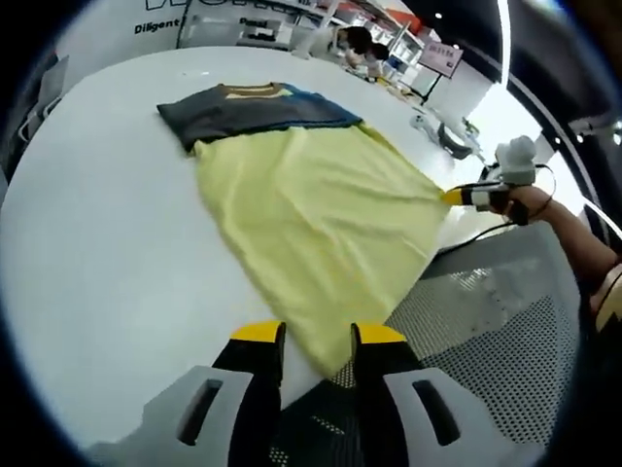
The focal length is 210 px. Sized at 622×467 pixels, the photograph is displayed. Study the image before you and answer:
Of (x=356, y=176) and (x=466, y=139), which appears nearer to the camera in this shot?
(x=356, y=176)

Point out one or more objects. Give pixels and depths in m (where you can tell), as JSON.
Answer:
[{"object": "yellow sheet", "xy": [311, 219], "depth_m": 0.182}, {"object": "mesh chair", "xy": [486, 331]}]

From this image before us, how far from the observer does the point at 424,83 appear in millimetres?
3290

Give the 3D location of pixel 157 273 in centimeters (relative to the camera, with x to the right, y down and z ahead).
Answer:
(-10.8, 2.8, 10.8)

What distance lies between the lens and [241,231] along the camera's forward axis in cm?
15.0

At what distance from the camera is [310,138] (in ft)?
0.869

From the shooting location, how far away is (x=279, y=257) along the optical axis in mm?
151

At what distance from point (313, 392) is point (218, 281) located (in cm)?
9.7

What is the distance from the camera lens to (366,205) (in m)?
0.224

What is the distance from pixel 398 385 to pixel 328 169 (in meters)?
0.224

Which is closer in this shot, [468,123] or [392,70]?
[468,123]

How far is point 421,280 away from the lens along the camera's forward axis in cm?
20.0

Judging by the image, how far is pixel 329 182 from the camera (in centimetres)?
22.2

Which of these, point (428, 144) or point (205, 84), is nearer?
point (205, 84)

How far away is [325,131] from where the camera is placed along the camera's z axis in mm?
296

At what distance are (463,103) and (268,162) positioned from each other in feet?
17.962

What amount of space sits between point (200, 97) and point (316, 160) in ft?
0.744

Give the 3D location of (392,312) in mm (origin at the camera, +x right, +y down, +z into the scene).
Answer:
(65, 68, 160)
